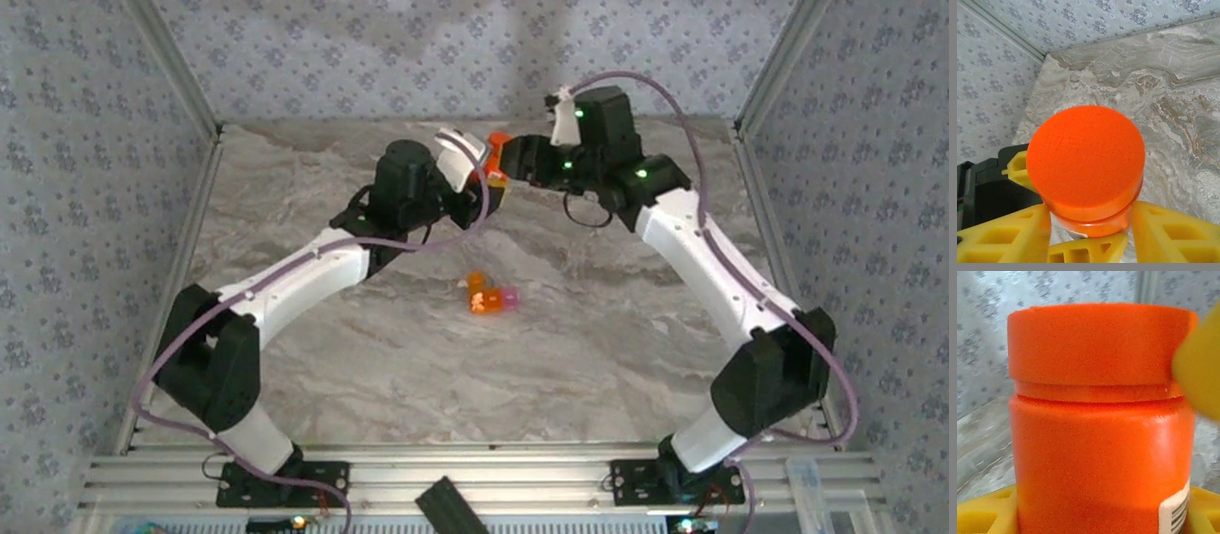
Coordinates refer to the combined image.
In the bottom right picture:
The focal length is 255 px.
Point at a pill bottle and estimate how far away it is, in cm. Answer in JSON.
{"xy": [1101, 442], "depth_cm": 5.0}
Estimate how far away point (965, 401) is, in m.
0.47
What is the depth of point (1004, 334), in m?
0.46
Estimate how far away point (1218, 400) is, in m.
0.04
